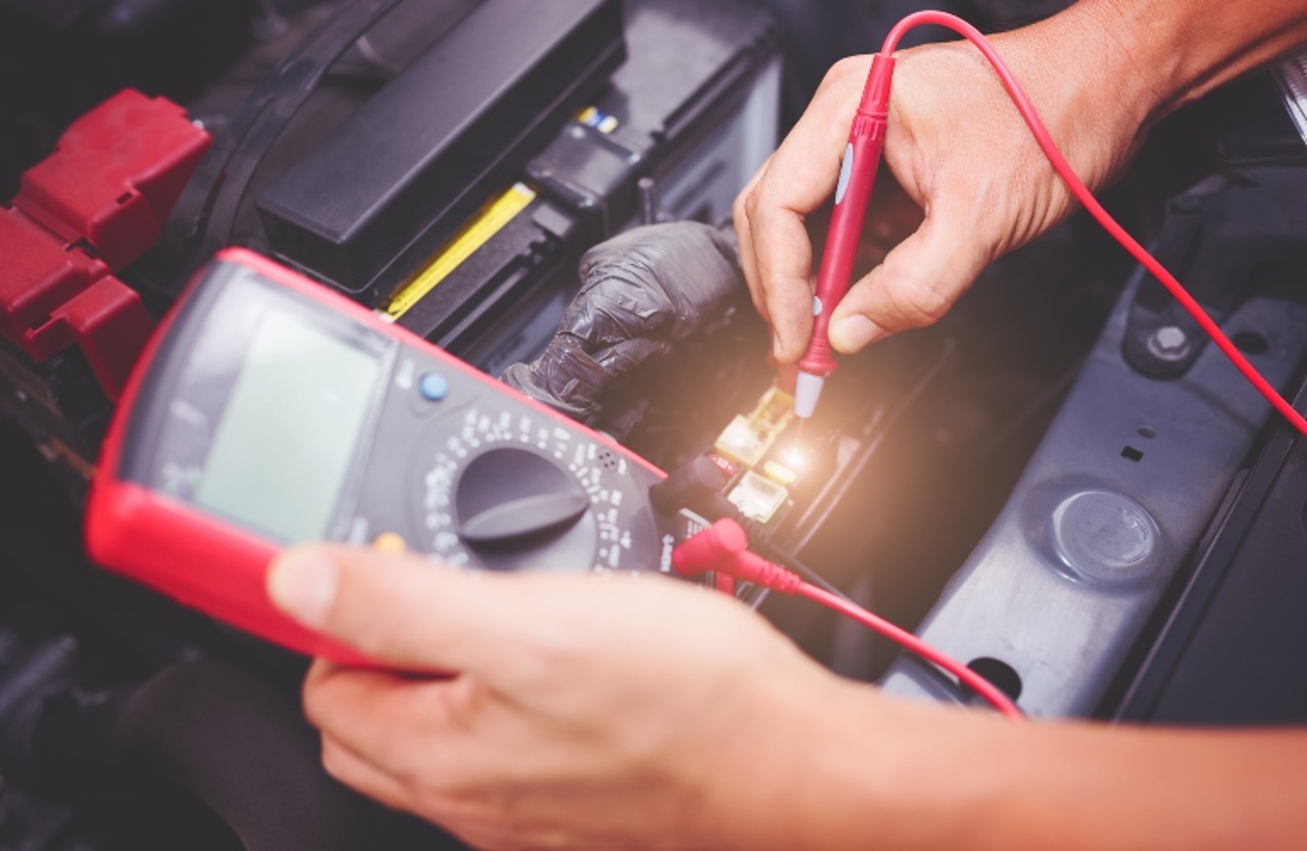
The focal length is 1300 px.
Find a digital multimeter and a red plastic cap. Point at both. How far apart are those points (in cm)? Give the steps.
Digital multimeter: pixel (342, 453), depth ≈ 36.5 cm
Red plastic cap: pixel (116, 176), depth ≈ 48.9 cm
Gap across the image ≈ 15.3 cm
Depth gap = 48.9 - 36.5 = 12.4 cm
Distance = √(gap across the image² + depth gap²) = √(15.3² + 12.4²) = 19.7 cm
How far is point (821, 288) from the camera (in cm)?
44.5
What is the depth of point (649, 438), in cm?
47.2
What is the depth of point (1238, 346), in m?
0.47
